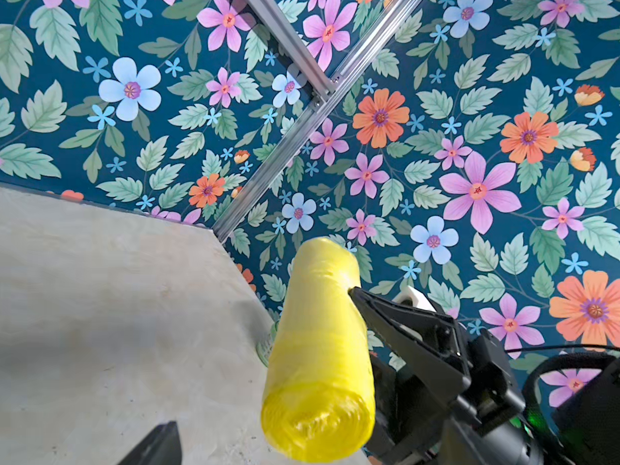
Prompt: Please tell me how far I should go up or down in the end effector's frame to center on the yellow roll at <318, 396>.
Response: 26 millimeters down

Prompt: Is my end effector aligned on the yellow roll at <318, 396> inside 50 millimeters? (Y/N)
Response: Y

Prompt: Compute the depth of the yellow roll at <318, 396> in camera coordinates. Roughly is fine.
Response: approximately 140 millimeters

